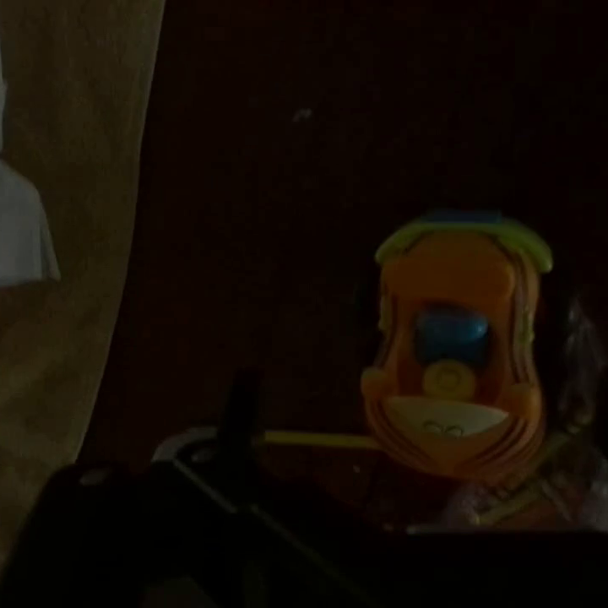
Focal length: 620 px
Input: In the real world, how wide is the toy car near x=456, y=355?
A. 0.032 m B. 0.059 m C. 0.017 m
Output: B.
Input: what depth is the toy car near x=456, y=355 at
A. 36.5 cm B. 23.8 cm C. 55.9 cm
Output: B.
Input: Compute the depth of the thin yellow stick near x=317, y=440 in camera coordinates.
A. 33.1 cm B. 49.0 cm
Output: A.
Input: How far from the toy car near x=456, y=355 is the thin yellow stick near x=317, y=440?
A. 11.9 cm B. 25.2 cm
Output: A.
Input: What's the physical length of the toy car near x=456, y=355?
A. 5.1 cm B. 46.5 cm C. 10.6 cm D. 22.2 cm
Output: C.
